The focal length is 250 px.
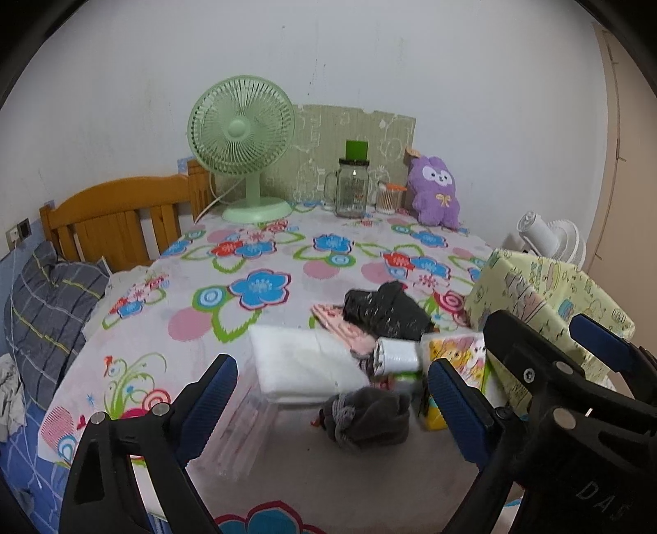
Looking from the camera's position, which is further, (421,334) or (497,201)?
(497,201)

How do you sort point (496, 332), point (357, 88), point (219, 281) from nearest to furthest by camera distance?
point (496, 332), point (219, 281), point (357, 88)

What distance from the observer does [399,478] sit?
13.6 centimetres

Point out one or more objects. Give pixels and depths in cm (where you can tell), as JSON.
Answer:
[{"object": "glass jar", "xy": [352, 187]}, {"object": "flowered table", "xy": [263, 287], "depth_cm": 32.4}, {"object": "white roll", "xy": [396, 355], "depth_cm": 18.6}, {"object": "purple plush", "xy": [435, 192], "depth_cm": 57.1}, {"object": "green fan", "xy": [242, 143], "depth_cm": 39.7}, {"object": "folded white cloth", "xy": [304, 362], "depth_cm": 17.5}]

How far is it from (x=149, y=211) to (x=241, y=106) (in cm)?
50.4

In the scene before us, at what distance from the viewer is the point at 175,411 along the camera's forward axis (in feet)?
0.211

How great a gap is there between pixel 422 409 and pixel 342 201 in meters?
0.488

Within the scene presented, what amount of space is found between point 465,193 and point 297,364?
0.781 m

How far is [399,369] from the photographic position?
0.185 metres

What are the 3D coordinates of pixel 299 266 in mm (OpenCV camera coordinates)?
(-48, -31, 376)

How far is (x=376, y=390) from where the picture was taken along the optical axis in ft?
0.489

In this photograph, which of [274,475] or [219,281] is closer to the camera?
[274,475]

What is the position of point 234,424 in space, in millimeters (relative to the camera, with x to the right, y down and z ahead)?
(-75, 107, 165)

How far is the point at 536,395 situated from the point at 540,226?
82.8 centimetres

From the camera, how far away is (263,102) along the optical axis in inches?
14.26

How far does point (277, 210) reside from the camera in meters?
0.557

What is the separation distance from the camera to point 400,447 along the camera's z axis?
158 mm

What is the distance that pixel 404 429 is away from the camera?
14.0 cm
